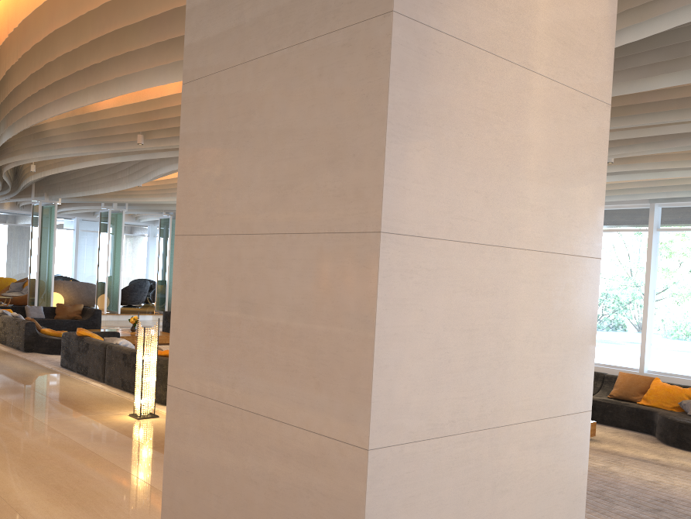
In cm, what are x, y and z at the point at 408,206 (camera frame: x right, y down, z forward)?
(19, -16, 203)

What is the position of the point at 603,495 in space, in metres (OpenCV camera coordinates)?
(2.19, 2.00, 5.63)

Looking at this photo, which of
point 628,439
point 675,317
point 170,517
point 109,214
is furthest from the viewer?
point 109,214

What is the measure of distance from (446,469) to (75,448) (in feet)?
17.3

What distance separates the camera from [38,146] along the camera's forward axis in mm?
12089

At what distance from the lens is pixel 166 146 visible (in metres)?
10.5

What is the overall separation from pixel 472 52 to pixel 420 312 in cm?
85

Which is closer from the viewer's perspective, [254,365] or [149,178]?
[254,365]

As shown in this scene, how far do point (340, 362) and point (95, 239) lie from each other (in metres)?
28.4

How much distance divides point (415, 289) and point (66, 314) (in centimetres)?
1679

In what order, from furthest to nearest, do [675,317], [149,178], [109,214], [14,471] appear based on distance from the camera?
[109,214], [149,178], [675,317], [14,471]

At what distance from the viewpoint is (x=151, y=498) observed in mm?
5149

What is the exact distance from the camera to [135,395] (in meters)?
7.97

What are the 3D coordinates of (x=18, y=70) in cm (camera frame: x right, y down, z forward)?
(-377, -217, 825)

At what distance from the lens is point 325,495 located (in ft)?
6.80

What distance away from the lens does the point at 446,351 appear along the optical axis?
2.15m

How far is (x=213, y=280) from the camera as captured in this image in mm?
2645

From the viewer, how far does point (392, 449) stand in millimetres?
2006

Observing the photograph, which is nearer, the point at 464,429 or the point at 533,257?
the point at 464,429

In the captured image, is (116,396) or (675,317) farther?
(675,317)

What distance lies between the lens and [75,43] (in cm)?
672

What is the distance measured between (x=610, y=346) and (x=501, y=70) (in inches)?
503

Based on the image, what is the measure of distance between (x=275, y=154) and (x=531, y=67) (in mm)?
947
